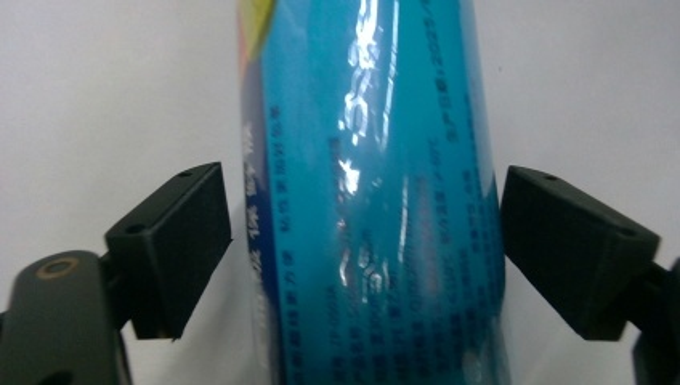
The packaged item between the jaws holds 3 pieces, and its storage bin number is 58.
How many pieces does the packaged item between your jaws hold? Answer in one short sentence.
The packaged item holds 3 pieces.
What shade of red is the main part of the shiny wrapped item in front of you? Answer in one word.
Blue
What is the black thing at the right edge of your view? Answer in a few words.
One of your gripper's jaws
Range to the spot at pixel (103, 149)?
It's about 11.6 cm away.
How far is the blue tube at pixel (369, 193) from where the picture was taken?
The blue tube at pixel (369, 193) sits about 6.7 cm away.
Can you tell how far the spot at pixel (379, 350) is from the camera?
Close to 6.7 cm.
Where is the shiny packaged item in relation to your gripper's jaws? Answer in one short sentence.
The shiny packaged item is between the two black gripper jaws.
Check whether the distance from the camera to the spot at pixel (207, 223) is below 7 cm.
No.
